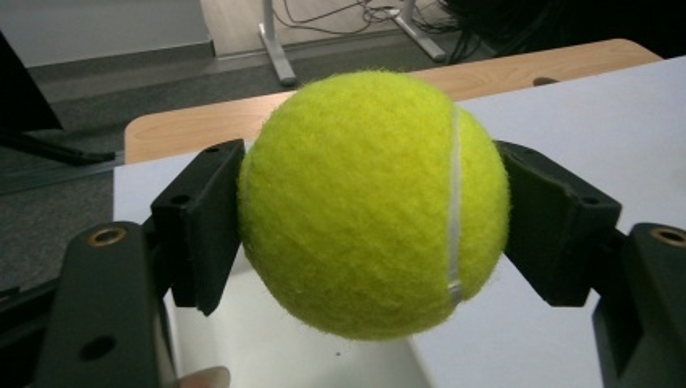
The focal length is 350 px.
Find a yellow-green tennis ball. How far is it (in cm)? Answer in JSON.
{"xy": [374, 202], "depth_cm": 7.0}
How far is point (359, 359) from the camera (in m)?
0.232
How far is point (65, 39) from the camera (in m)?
1.409
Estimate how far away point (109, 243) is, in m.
0.070
